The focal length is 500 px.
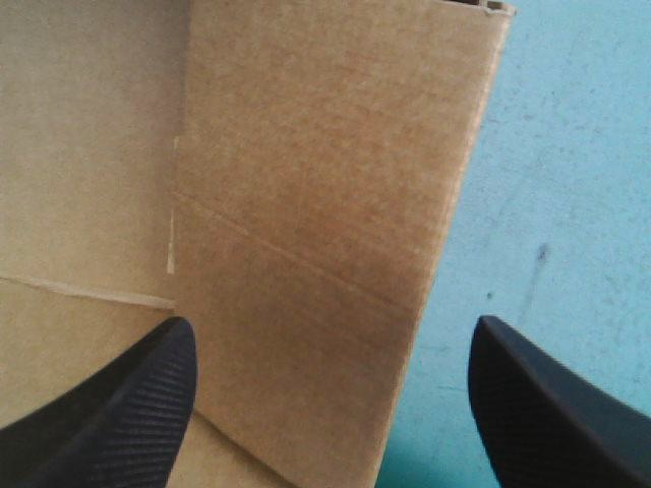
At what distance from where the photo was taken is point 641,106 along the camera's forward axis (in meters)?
0.286

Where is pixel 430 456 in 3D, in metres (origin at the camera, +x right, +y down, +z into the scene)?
(0.058, 0.130, 0.278)

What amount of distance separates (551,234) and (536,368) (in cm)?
21.1

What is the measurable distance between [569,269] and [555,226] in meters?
0.025

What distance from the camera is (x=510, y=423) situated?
0.099m

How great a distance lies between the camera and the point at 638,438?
0.071 meters

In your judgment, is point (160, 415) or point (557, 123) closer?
point (160, 415)

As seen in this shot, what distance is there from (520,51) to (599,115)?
0.188ft

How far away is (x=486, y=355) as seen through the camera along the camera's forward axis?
110 millimetres

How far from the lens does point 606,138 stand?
0.285m

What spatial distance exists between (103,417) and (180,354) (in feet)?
0.104

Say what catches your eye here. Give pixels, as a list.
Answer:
- brown box [93,151]

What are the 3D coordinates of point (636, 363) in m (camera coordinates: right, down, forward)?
(0.173, 0.079, 0.281)

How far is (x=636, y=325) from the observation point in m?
0.281

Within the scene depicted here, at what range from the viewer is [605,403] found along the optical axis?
0.082 meters

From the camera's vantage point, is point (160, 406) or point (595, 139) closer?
point (160, 406)

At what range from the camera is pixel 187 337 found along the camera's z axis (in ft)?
0.375

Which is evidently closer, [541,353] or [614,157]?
[541,353]
